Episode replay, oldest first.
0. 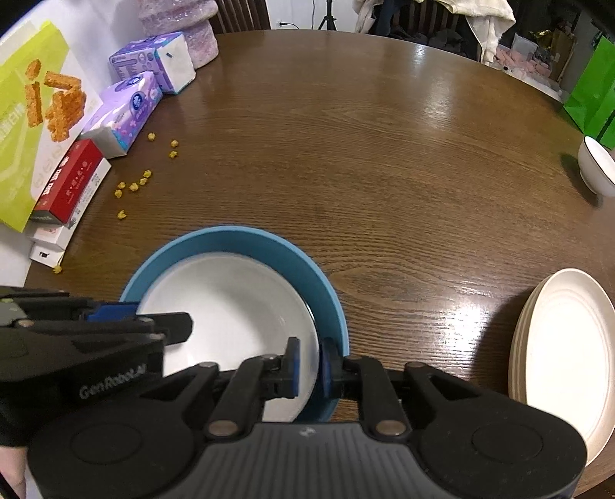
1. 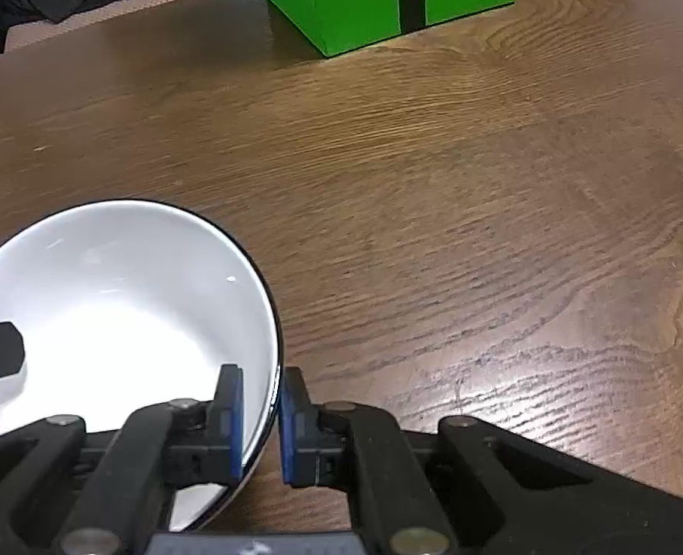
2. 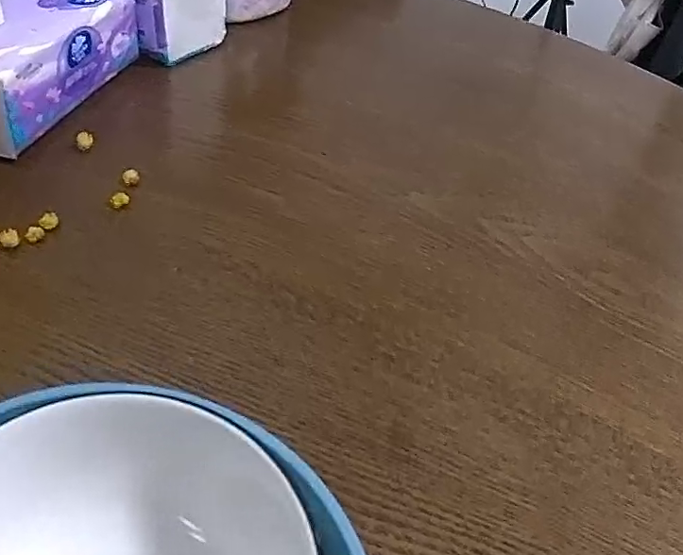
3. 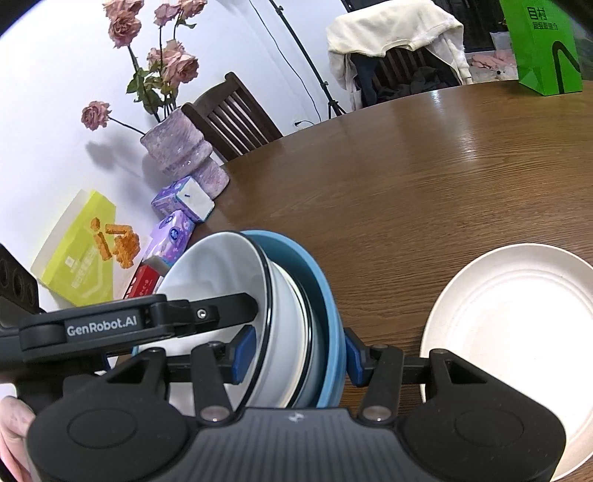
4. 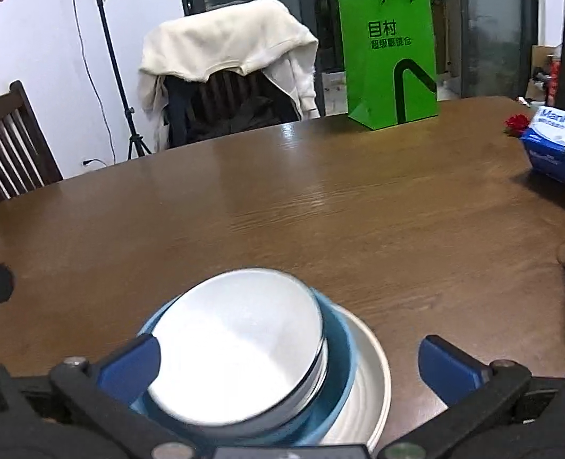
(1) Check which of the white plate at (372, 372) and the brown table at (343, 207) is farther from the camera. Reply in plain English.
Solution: The more distant is the brown table.
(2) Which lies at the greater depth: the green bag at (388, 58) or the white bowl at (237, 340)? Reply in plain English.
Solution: The more distant is the green bag.
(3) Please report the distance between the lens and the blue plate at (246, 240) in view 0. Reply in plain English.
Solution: Approximately 15.9 cm.
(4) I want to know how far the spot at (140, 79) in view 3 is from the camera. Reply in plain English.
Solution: Close to 36.4 cm.
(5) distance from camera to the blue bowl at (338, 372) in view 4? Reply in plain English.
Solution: 22.3 cm from the camera.
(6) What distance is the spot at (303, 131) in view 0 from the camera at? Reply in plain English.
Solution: 30.7 cm.
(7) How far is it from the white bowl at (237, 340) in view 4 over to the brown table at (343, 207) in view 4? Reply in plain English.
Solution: Best guess: 33.4 cm.
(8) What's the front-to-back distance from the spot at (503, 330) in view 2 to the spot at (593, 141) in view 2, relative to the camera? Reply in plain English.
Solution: Estimated 15.3 cm.
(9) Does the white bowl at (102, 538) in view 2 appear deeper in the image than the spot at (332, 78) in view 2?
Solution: No.
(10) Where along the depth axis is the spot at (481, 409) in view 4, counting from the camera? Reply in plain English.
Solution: Estimated at 6.5 cm.
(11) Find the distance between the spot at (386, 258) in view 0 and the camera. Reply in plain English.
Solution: Somewhere near 24.6 cm.
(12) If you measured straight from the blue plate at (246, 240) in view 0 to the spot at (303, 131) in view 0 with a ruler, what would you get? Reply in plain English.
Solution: Approximately 21.4 cm.
